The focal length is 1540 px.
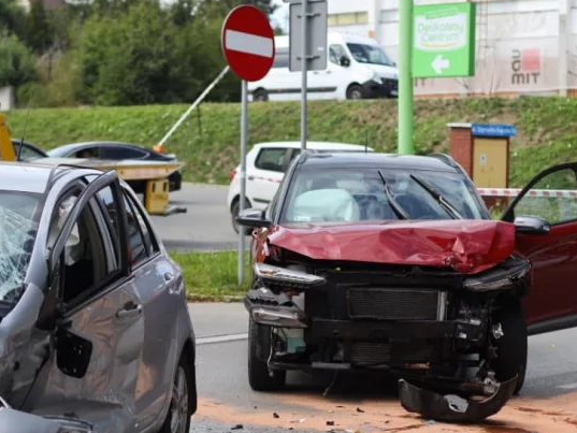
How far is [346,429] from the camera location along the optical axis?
30.4 feet

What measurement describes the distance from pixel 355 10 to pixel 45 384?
222 feet

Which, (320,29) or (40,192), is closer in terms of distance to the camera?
(40,192)

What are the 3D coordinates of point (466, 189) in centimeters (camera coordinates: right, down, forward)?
(133, -20, 1155)

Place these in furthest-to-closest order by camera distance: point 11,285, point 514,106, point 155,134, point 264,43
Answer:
point 155,134
point 514,106
point 264,43
point 11,285

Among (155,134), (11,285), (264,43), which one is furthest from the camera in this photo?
(155,134)

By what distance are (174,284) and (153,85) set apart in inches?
2124

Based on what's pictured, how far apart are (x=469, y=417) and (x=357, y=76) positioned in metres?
36.7

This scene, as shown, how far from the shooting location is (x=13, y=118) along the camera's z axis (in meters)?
58.6

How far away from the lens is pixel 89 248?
6.92 meters

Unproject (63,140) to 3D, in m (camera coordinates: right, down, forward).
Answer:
(-7.68, -2.61, 52.85)

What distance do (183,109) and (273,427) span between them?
41.5 meters

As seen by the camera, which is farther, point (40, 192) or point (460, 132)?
point (460, 132)

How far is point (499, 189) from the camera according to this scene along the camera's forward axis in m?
24.6

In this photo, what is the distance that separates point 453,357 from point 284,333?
1114 mm

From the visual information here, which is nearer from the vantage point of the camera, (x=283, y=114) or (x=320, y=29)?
(x=320, y=29)

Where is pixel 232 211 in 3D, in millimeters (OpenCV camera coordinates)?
(-1057, -101, 29205)

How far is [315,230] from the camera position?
1005cm

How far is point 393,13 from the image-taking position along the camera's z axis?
70531 mm

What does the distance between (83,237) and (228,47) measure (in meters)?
8.88

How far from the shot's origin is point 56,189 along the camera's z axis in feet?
22.8

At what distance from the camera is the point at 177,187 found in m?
32.2

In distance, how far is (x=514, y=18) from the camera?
62865 mm
